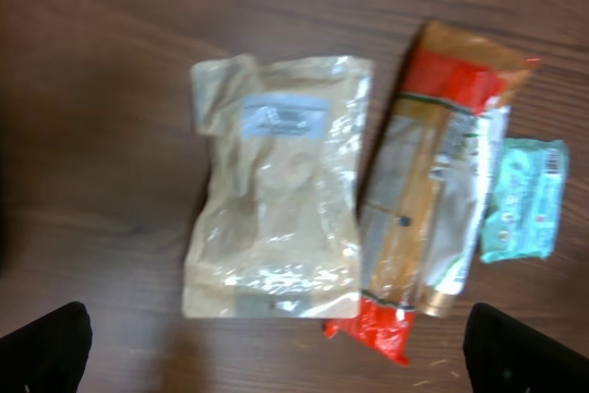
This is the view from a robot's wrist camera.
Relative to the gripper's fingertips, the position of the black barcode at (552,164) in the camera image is higher.
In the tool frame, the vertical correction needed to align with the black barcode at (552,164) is 2.1 inches down.
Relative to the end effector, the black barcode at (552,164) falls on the right.
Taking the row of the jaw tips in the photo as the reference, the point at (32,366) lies below it.
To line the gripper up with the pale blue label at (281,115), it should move 0.3 inches to the right and 0.3 inches up.
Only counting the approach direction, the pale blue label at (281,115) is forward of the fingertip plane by 8.2 inches.
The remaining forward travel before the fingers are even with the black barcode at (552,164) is 10.3 inches.
